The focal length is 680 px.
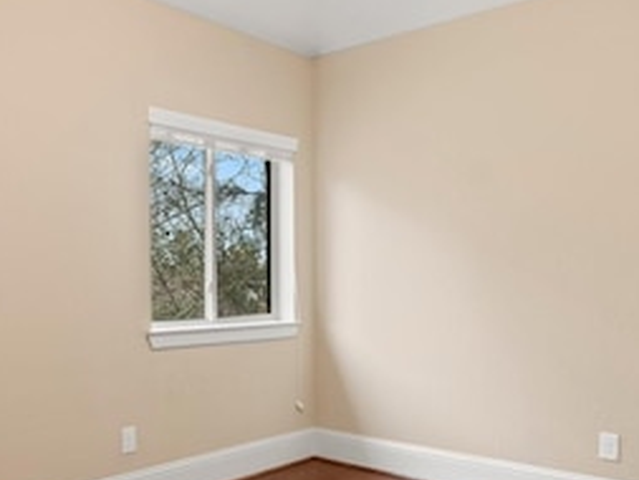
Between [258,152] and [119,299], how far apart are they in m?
1.31

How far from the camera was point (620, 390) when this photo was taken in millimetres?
3300

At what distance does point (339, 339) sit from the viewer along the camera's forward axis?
14.0ft

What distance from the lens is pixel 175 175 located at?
3679 millimetres

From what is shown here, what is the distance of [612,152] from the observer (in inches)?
134

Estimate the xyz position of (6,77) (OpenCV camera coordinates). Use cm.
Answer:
(-135, -69, 284)

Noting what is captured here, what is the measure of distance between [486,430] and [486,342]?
466 millimetres

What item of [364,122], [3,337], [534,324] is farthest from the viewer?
[364,122]

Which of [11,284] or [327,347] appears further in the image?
[327,347]

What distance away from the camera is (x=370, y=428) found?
13.4 ft

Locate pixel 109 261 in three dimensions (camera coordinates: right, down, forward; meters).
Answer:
(-1.02, 0.11, 3.20)

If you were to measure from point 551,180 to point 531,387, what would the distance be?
1.04 m

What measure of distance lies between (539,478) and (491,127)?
5.95 feet

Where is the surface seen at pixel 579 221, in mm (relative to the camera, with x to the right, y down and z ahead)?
(1237, -74, 3470)

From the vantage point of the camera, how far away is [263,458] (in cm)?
393

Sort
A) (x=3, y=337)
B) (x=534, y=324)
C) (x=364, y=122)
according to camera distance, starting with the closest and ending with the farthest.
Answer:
1. (x=3, y=337)
2. (x=534, y=324)
3. (x=364, y=122)

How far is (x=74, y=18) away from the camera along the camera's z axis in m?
3.12

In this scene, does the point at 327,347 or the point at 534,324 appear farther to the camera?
the point at 327,347

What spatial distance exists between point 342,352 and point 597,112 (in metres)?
1.92

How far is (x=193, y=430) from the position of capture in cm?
352

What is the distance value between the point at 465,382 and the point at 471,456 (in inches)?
15.3

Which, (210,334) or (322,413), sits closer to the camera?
(210,334)

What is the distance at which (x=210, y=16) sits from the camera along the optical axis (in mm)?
3744
